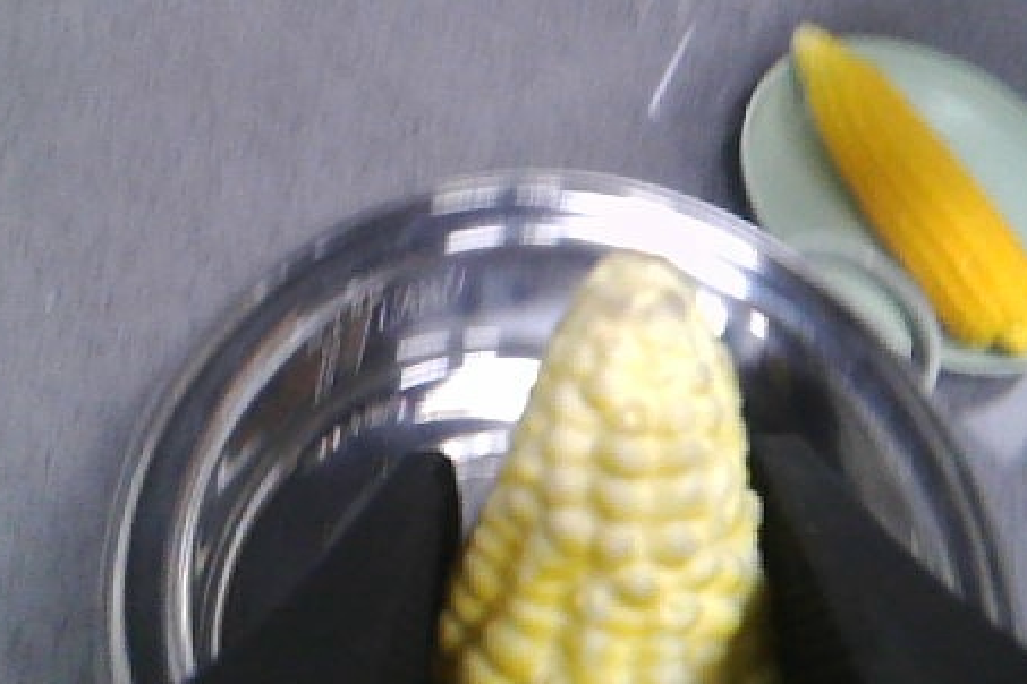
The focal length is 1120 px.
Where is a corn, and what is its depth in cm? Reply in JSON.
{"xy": [606, 660], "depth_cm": 8.3}
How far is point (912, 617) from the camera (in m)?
0.080
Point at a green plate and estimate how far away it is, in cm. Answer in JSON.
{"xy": [1003, 139], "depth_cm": 59.5}
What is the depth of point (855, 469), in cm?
35.1
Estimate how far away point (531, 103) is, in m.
0.539
